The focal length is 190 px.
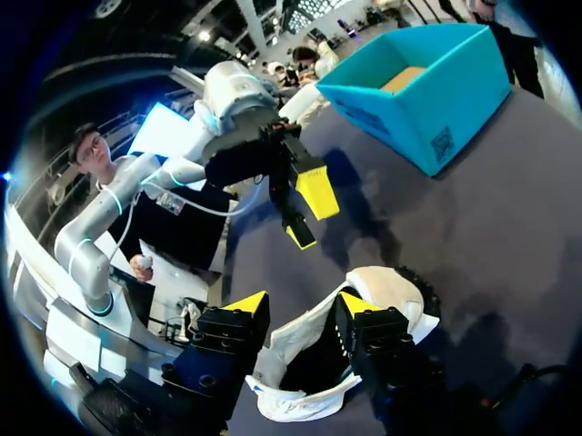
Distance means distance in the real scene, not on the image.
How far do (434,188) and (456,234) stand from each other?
7.9 cm

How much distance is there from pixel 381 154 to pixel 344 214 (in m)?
0.141

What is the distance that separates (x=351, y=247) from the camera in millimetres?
295

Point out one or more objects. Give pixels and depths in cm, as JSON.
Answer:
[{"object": "shoe", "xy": [400, 291], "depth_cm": 12.4}]

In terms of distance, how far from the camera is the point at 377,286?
0.398ft

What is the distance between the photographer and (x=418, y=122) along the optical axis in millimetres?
169

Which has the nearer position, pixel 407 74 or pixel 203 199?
pixel 407 74

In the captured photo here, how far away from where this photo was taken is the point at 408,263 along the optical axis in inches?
8.37

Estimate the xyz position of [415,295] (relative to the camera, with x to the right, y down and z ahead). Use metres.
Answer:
(0.089, 0.058, 0.127)

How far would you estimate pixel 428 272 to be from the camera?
18.8cm

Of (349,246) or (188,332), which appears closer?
(349,246)

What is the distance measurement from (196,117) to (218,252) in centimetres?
66.2

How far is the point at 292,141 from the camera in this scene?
0.537 feet

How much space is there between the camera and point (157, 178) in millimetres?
465

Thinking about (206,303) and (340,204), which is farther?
(206,303)

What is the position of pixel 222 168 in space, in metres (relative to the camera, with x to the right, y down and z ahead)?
(-0.094, -0.064, 0.201)

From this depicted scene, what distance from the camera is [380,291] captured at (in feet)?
0.389

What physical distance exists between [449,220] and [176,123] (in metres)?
1.978
